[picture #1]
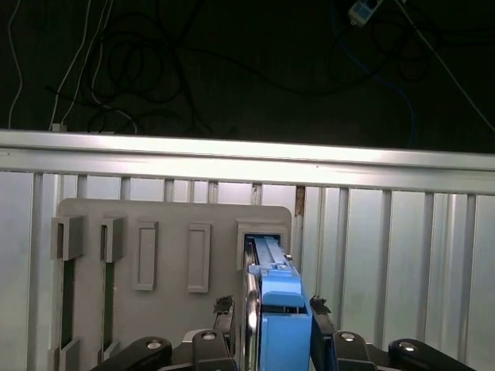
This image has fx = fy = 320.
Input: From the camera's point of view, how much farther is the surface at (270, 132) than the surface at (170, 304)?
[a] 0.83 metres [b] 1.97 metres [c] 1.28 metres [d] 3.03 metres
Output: a
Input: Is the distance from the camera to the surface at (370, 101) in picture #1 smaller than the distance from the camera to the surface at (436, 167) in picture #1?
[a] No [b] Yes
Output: a
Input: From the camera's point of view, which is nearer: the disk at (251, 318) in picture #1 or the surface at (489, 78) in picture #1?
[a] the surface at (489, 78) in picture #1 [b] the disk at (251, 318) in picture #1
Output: b
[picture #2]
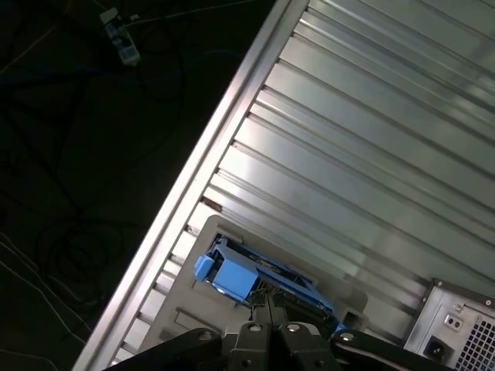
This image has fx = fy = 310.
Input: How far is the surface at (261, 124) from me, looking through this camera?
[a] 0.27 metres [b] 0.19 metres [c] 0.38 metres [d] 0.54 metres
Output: c
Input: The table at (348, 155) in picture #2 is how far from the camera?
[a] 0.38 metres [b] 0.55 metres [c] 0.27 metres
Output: a
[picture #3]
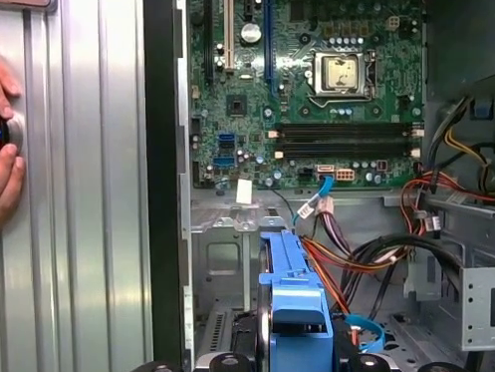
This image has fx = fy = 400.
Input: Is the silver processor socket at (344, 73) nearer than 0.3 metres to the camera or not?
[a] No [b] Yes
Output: a
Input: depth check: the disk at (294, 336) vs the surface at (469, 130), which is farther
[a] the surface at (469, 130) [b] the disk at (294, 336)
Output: a
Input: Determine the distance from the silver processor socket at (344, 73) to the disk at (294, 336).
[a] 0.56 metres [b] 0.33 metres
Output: b
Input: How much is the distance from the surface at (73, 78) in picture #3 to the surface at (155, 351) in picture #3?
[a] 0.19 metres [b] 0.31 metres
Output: b
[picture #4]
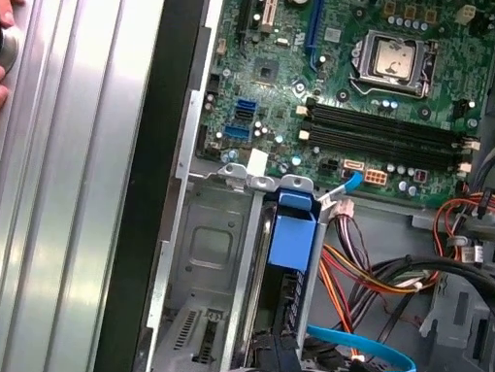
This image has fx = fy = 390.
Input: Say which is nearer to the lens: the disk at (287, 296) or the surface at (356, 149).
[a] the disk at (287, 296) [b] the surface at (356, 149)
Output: a
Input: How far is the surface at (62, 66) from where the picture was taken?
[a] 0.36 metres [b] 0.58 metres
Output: a
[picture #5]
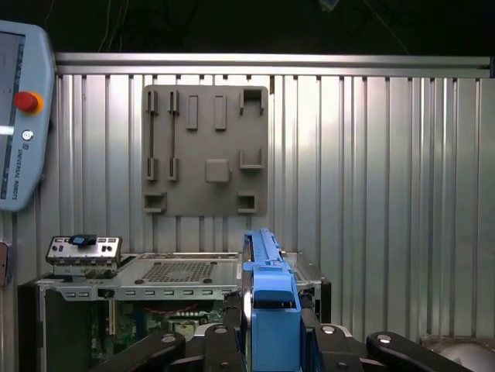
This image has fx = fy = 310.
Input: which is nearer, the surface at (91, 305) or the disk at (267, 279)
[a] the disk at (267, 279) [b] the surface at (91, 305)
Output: a
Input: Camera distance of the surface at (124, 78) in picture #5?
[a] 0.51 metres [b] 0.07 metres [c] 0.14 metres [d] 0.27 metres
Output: a
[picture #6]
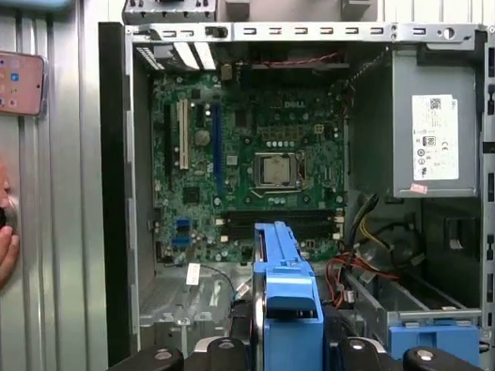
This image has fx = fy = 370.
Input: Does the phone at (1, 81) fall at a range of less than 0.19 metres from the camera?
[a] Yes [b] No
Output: b
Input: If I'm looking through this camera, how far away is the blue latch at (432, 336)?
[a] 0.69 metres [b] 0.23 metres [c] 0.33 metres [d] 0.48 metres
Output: c
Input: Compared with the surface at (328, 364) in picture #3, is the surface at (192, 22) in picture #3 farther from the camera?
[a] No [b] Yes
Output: b
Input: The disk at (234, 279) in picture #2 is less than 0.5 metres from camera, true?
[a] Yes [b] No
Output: a
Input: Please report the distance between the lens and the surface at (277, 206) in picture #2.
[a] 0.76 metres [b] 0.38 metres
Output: b
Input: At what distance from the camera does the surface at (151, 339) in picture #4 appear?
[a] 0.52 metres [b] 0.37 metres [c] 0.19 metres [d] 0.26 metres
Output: c
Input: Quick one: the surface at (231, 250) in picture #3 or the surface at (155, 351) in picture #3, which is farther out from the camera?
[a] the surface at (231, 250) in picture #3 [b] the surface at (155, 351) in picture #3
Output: a
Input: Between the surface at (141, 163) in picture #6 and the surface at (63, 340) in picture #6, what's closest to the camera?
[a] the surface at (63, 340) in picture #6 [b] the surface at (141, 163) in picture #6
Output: b
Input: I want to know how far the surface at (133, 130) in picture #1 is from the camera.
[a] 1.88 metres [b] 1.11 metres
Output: b
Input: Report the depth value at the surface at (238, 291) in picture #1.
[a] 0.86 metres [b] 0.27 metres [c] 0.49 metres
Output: b
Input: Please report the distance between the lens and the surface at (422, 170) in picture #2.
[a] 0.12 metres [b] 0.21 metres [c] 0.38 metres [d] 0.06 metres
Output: c
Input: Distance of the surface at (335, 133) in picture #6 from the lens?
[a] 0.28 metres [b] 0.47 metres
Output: b
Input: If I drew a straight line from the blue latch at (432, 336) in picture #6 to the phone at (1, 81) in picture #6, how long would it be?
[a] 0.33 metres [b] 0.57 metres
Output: b
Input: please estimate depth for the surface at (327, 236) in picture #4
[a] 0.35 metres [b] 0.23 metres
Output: a
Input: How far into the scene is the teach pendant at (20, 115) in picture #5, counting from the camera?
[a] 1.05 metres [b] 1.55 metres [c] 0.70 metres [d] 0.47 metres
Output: d
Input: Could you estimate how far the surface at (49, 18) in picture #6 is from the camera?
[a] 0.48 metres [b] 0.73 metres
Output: a
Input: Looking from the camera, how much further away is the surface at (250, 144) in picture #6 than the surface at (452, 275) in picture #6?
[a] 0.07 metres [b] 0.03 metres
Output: a
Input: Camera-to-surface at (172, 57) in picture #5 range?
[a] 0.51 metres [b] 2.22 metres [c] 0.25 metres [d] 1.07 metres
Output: a
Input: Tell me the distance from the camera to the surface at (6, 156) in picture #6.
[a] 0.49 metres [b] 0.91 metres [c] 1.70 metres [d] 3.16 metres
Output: a
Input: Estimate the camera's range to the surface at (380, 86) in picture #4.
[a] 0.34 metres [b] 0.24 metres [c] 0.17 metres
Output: a
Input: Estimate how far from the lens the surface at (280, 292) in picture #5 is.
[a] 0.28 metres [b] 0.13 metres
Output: b
